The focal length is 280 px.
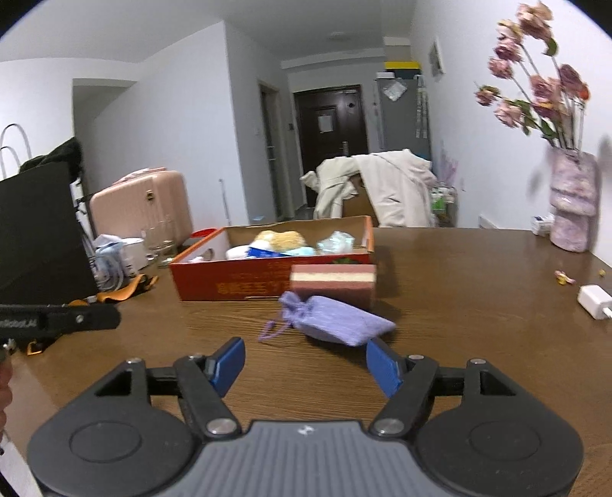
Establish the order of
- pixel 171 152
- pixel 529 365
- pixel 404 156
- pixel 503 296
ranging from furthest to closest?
1. pixel 171 152
2. pixel 404 156
3. pixel 503 296
4. pixel 529 365

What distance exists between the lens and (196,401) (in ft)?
0.22

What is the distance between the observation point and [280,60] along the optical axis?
370.7 cm

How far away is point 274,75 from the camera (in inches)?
137.42

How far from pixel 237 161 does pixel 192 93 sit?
1018 mm

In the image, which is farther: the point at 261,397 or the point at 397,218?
the point at 397,218

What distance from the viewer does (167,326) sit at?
39.1 cm

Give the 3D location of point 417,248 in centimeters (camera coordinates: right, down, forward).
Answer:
(23.0, -5.9, 56.2)

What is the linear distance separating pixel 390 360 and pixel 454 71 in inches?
80.27

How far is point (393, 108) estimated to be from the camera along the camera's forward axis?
2.54 meters

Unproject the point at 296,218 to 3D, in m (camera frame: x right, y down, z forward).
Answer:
(-0.166, -0.886, 4.324)

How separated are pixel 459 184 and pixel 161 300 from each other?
197.9 centimetres

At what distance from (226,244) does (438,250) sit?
46.4cm

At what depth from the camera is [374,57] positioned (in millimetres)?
3513

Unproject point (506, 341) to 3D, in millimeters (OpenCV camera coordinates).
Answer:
(230, 76, 264)

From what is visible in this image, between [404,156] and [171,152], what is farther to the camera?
[171,152]

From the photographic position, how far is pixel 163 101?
2560 mm

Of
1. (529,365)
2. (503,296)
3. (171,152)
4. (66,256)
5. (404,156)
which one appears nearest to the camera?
(529,365)

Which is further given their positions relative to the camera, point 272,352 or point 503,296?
point 503,296

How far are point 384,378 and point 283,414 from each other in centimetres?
15.8

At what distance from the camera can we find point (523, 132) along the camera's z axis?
2.362ft

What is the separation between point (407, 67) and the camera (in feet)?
7.73

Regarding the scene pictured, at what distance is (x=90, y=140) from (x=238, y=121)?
8.310 feet
